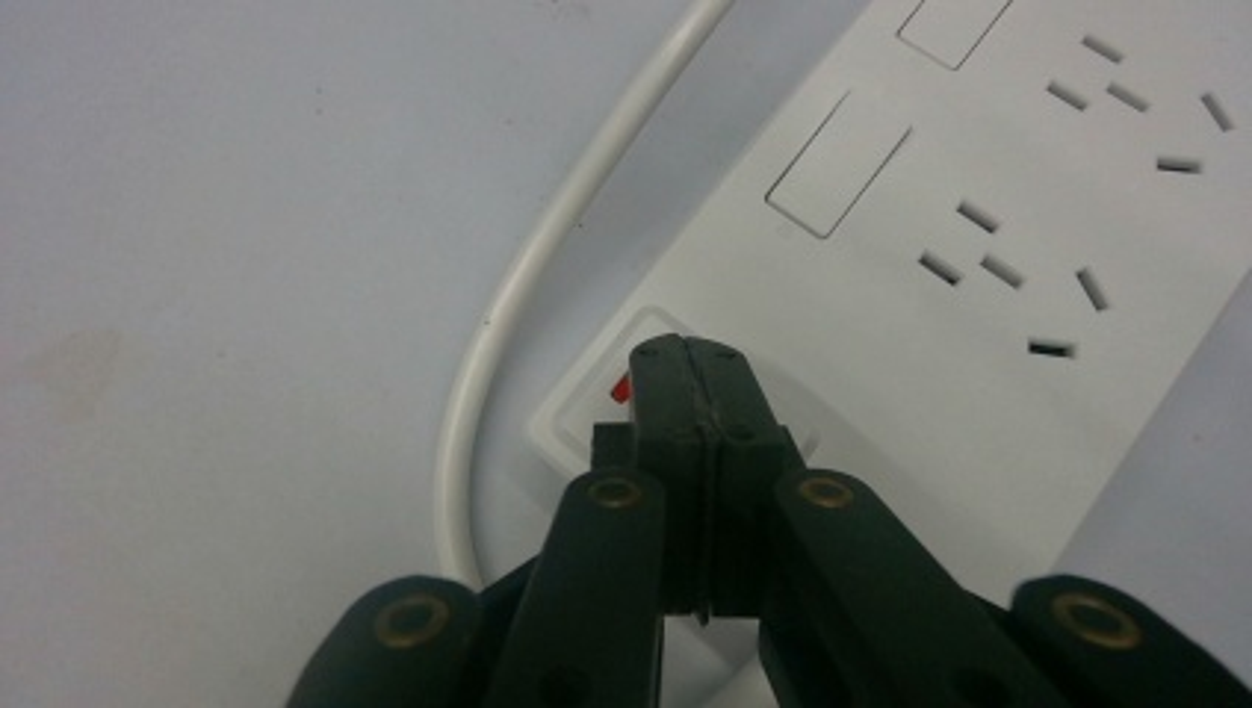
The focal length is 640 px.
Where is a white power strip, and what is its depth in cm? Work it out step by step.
Position in the image: (964, 252)
Edge pixels: (758, 139), (1157, 403)
Size in the image = sqrt((1157 - 758)**2 + (403 - 139)**2) = 478 px
Real size ~ 8.3 cm
Depth = focal length * real size / size in the image = 640 * 8.3 / 478 = 11.1 cm
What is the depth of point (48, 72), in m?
0.16
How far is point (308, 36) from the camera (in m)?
0.16
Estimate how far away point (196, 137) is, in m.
0.16
